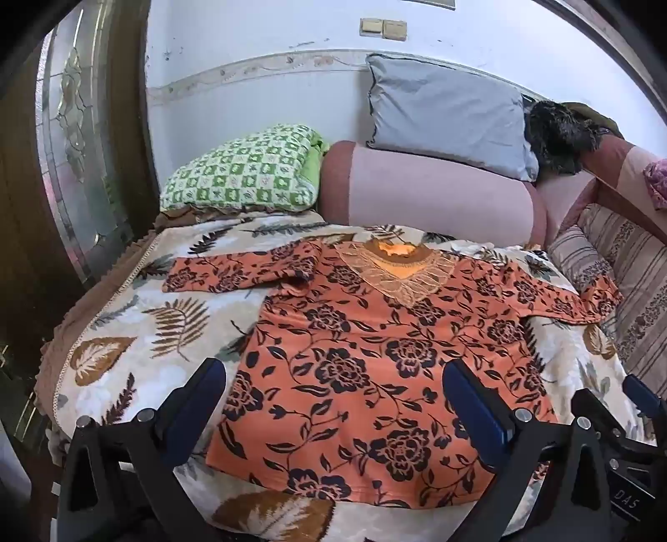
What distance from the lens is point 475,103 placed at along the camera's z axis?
597 millimetres

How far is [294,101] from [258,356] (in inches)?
36.40

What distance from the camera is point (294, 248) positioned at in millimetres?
540

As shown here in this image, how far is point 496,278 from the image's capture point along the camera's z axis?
1.683 feet

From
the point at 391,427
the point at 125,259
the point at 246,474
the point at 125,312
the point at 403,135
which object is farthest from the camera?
the point at 403,135

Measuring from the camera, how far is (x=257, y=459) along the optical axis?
230 millimetres

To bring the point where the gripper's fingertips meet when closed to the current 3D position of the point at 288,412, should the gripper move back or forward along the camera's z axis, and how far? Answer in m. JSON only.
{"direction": "forward", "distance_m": 0.149}

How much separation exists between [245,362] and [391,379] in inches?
7.85

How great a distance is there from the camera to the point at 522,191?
658mm

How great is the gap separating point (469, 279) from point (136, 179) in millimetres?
1324

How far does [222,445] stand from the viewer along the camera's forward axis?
0.231 m

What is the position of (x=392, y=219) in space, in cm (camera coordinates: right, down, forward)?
(17.7, -19.7, 72.0)

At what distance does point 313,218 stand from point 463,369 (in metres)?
0.677

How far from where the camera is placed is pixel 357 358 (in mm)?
341

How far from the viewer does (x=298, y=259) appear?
49.6cm

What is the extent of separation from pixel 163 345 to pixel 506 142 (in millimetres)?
1106

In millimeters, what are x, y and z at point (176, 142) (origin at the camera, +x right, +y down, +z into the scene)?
(-749, -691, 912)

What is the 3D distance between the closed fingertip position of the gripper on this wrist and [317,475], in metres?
0.193

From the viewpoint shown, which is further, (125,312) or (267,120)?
(267,120)

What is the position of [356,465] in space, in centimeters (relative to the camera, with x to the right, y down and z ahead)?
(2.5, 19.0, 22.3)

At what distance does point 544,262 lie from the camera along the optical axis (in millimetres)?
603

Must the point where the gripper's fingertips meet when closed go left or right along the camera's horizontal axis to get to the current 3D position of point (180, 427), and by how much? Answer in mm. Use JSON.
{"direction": "left", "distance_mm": 51}

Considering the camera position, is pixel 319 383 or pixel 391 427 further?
pixel 319 383

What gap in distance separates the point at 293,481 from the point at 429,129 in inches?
36.22

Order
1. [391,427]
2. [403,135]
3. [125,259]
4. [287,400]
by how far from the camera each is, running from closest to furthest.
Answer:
1. [391,427]
2. [287,400]
3. [125,259]
4. [403,135]

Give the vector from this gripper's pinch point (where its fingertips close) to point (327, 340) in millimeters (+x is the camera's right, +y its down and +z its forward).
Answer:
(-6, 41, 223)

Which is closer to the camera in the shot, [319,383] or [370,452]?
[370,452]
